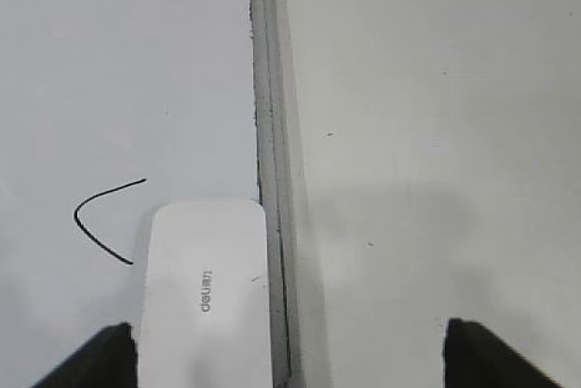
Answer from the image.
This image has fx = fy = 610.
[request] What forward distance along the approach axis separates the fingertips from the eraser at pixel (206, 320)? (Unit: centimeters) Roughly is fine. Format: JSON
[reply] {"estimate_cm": 15}
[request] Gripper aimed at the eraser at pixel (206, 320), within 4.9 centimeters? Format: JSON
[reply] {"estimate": false}
